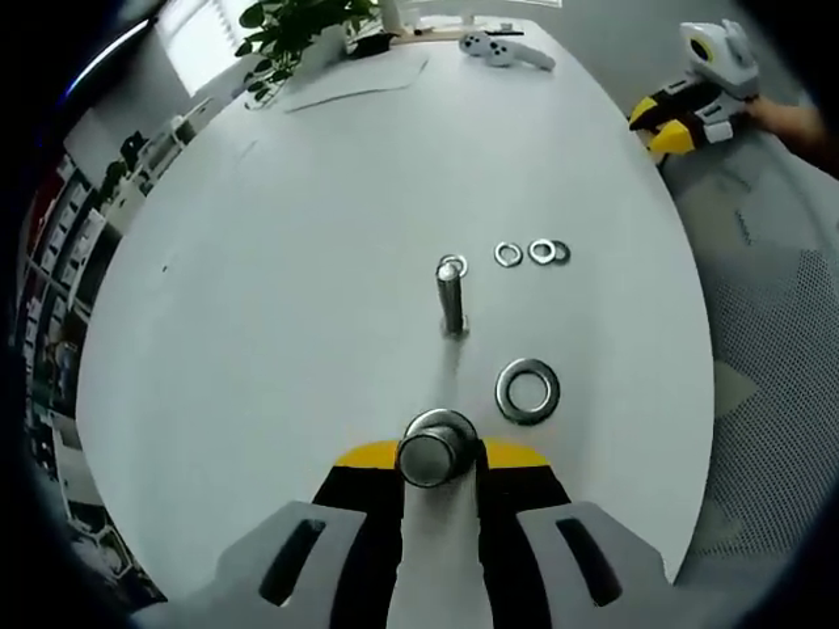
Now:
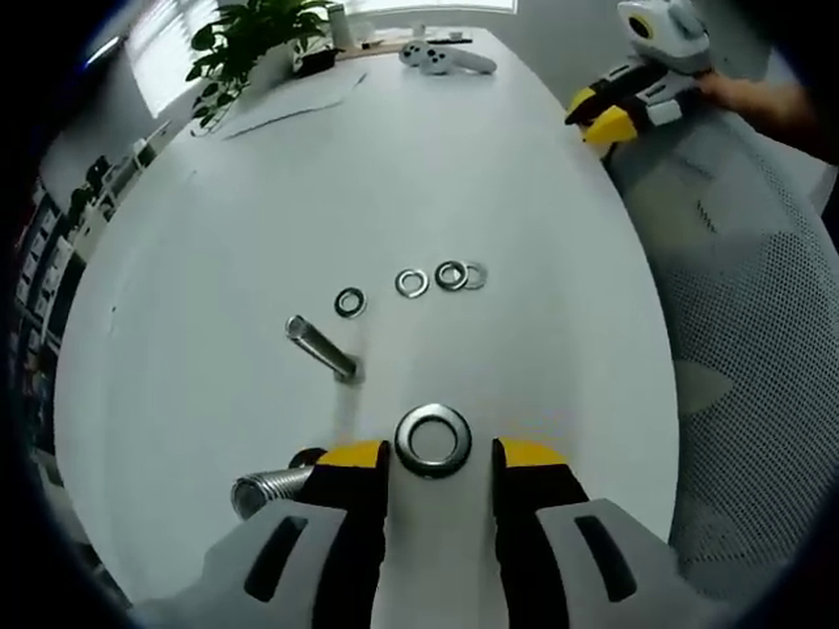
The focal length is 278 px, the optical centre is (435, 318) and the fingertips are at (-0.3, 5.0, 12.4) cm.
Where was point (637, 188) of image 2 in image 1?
[687, 194]
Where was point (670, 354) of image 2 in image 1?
[711, 354]
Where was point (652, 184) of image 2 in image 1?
[700, 192]
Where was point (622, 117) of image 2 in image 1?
[682, 132]
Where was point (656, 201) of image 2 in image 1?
[702, 208]
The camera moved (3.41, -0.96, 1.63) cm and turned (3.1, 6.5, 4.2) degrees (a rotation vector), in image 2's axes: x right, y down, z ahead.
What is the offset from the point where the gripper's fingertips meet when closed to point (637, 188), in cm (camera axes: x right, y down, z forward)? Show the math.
In image 1: (687, 194)
Lens distortion: too large to triangulate
Depth ≈ 18.5 cm
Right of the camera ≈ 18.8 cm
Down from the camera ≈ -12.1 cm
From the fingertips = (right, down, depth) - fingertips = (18.8, -12.1, 18.5) - (-0.3, 5.0, 12.4) = (19.1, -17.1, 6.1) cm
If I closed now, would that point be between the fingertips? no
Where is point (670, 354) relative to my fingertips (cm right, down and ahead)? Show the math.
In image 1: (711, 354)
Lens distortion: too large to triangulate
Depth ≈ 13.3 cm
Right of the camera ≈ 15.5 cm
Down from the camera ≈ 2.4 cm
From the fingertips = (right, down, depth) - fingertips = (15.5, 2.4, 13.3) - (-0.3, 5.0, 12.4) = (15.8, -2.6, 0.9) cm
If I closed now, would that point be between the fingertips? no
